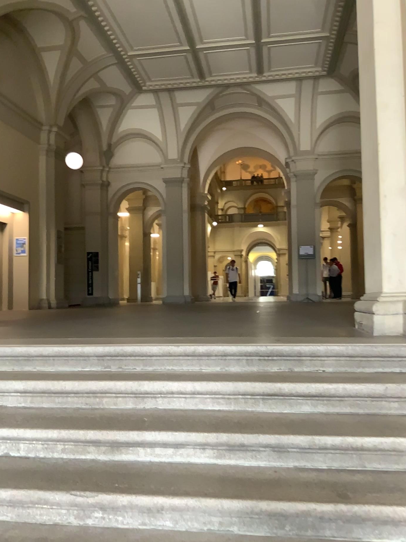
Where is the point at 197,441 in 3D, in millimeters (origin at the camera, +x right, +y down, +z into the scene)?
(-24, 743, 2070)

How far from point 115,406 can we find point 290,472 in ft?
2.96

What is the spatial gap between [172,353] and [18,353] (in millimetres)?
893

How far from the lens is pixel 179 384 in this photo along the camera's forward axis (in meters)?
2.52

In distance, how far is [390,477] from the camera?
6.15 feet

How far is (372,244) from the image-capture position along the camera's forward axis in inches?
126

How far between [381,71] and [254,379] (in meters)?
2.28

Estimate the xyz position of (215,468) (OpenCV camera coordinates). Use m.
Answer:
(0.05, 0.81, 1.95)

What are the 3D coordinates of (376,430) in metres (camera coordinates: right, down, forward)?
(0.76, 0.69, 2.07)

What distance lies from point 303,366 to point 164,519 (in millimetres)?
1100

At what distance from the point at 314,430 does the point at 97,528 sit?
3.19 feet

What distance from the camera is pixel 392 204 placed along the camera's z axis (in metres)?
3.19

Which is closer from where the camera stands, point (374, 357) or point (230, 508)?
point (230, 508)

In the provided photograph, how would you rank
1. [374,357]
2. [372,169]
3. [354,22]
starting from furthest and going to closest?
[354,22] → [372,169] → [374,357]

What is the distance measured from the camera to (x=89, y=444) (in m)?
2.13

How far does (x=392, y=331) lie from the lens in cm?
300

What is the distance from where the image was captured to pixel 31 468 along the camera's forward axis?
199 cm

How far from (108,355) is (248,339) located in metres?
0.84

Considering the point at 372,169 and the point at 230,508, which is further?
the point at 372,169

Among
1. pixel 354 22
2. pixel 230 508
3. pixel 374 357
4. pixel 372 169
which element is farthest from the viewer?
pixel 354 22

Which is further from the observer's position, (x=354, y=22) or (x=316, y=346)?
(x=354, y=22)

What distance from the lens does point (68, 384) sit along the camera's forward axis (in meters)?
2.52

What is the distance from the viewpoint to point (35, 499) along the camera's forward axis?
1.84m
